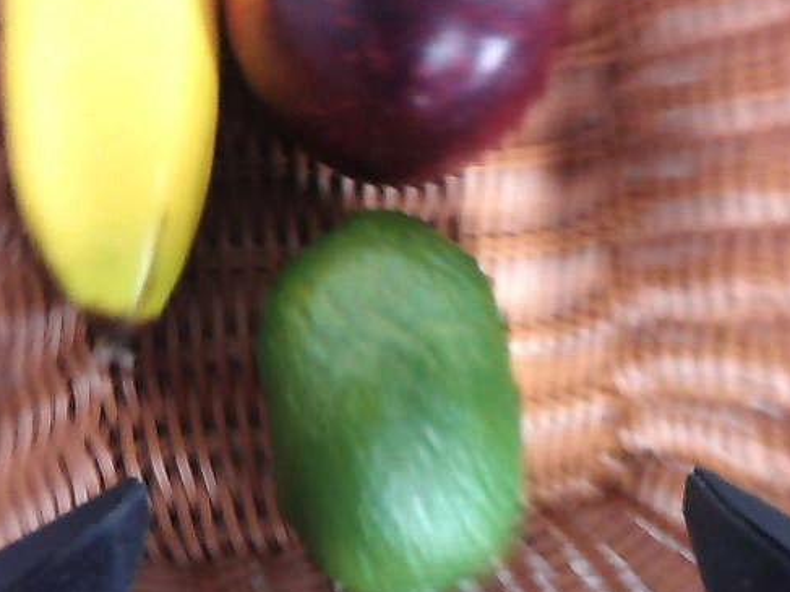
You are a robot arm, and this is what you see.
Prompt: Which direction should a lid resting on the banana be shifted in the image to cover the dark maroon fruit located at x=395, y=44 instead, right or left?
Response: Right.

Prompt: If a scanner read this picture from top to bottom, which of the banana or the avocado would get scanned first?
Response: The banana.

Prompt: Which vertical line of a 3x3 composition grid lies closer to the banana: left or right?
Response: Left.

